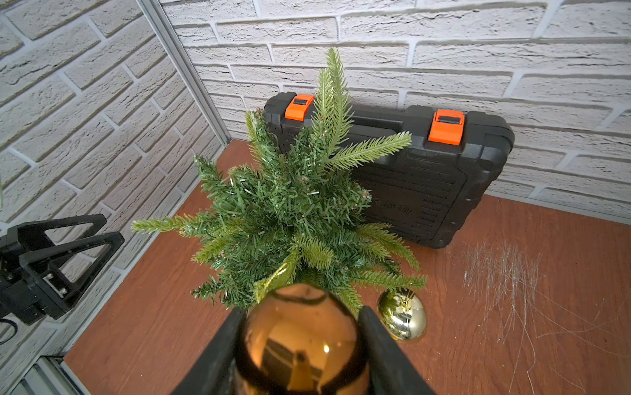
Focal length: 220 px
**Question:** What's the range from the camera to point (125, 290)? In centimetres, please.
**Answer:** ~55.2 centimetres

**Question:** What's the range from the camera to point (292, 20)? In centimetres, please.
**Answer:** ~46.0 centimetres

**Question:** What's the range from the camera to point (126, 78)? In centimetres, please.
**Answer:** ~53.9 centimetres

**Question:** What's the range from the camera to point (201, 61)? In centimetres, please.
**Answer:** ~65.0 centimetres

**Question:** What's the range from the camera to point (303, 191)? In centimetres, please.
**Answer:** ~18.3 centimetres

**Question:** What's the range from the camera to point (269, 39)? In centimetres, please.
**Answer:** ~51.5 centimetres

